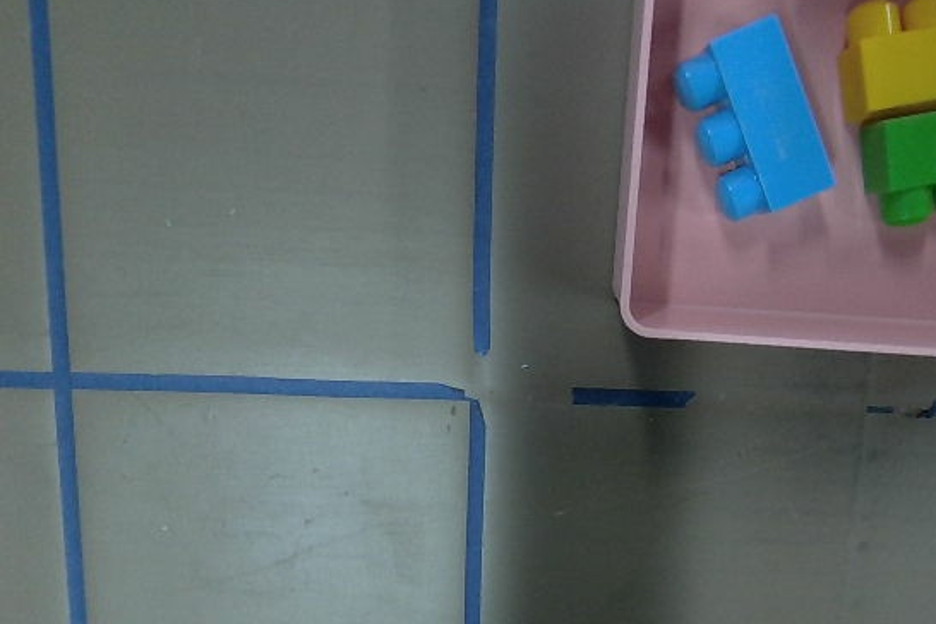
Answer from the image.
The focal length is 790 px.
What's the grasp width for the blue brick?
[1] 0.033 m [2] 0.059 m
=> 2
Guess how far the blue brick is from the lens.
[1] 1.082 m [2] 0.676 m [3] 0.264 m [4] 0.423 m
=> 4
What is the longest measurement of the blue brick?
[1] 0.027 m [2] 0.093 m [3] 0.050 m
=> 2
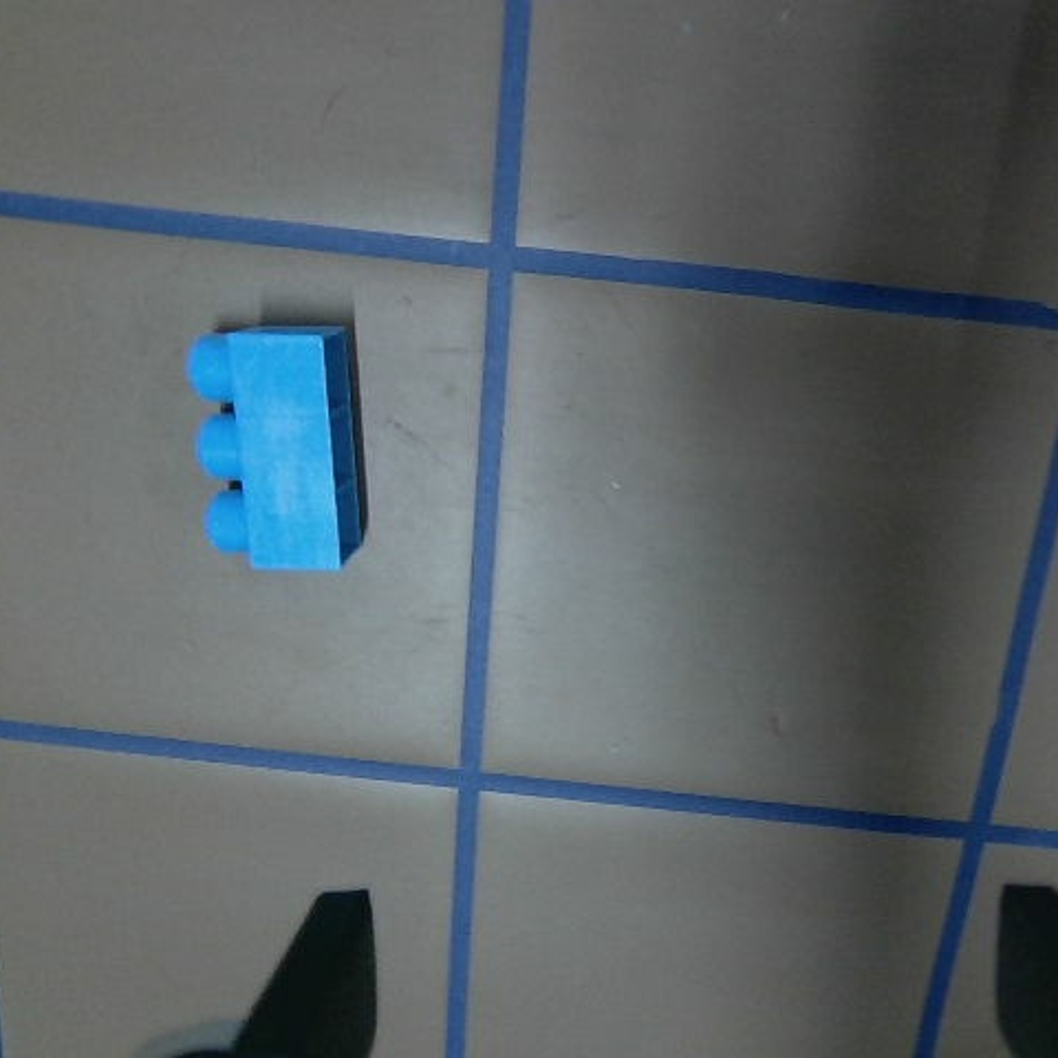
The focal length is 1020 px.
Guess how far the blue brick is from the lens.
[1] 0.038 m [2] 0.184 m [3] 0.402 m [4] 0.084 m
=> 3
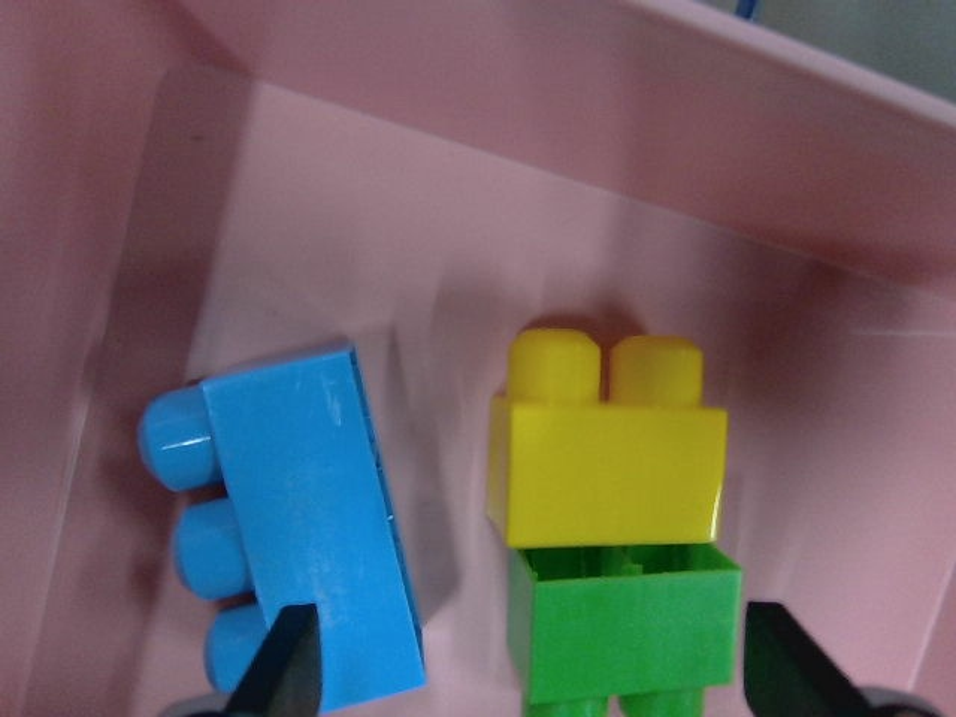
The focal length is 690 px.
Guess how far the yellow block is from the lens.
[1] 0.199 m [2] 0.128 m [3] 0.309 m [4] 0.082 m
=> 1
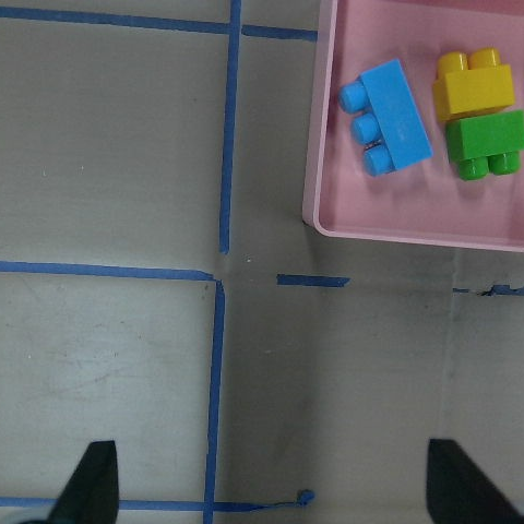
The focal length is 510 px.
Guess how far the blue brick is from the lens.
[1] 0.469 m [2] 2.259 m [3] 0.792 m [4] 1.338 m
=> 1
